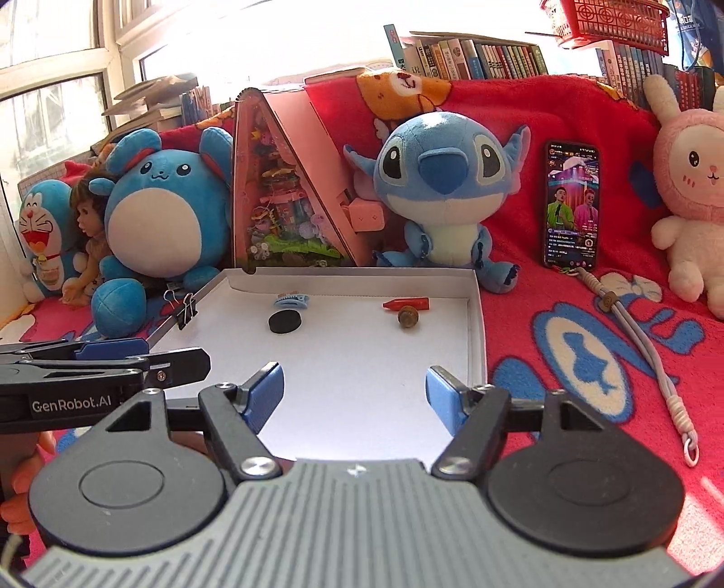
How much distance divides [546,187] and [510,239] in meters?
0.08

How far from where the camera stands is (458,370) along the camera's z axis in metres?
0.26

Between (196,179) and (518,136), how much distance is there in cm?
40.1

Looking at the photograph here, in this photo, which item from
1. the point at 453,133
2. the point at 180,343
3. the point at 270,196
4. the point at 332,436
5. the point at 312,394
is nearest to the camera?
the point at 332,436

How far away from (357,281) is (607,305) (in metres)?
0.27

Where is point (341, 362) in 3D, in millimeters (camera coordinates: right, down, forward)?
(-14, 63, 283)

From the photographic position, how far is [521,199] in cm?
38.0

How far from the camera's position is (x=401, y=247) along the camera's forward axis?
0.39 metres

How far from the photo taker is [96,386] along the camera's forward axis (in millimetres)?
99

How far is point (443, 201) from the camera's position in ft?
1.02

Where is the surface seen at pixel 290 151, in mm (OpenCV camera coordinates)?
(-69, -140, 324)

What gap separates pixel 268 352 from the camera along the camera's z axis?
0.30 meters

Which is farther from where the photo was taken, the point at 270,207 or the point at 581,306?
the point at 270,207

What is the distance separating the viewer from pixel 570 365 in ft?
0.77

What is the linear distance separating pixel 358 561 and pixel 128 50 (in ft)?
3.54

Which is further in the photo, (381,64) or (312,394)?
(381,64)

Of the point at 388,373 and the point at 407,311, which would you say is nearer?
the point at 388,373

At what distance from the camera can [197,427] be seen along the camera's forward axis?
0.262ft

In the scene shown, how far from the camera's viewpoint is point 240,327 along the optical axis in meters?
0.34

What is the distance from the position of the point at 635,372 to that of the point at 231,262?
1.602ft

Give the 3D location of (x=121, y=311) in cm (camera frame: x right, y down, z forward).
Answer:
(-28.2, 2.8, 33.1)

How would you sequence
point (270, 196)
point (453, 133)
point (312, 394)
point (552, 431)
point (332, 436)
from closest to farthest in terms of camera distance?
point (552, 431)
point (332, 436)
point (312, 394)
point (453, 133)
point (270, 196)

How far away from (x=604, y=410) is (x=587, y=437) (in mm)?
198
